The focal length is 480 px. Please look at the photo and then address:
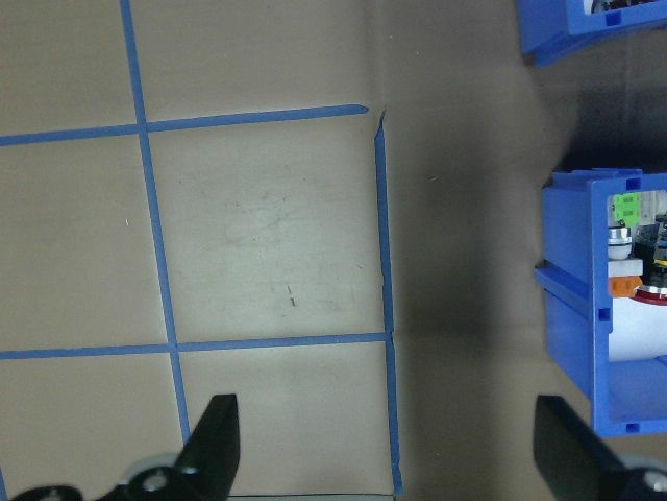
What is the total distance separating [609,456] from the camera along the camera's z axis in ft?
0.354

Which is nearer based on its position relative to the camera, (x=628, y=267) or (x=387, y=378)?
(x=628, y=267)

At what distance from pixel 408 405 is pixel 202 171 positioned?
0.333m

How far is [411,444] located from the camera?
0.540 metres

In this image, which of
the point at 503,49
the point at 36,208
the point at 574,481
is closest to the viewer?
the point at 574,481

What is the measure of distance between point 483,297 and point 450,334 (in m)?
0.052

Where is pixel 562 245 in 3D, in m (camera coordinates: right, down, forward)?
(0.205, -0.005, 0.441)

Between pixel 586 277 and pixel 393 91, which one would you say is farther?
pixel 393 91

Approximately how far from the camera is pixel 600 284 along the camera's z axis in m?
0.367

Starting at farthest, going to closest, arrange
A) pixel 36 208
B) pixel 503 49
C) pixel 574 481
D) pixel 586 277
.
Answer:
pixel 36 208
pixel 503 49
pixel 586 277
pixel 574 481

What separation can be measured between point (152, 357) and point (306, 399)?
7.03 inches

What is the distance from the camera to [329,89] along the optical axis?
0.472m

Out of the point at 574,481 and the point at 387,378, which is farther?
the point at 387,378

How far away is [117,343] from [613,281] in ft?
1.683

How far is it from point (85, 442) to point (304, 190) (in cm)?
39.5

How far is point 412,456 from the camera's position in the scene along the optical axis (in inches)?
21.36

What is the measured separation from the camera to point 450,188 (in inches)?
19.01

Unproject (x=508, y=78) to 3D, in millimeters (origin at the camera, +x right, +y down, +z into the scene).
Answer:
(162, -164, 460)

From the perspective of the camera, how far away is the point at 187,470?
0.350 feet

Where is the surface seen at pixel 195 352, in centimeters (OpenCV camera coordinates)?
(-15.8, 11.2, 53.5)

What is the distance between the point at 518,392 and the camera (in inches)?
20.47

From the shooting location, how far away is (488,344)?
20.14 inches
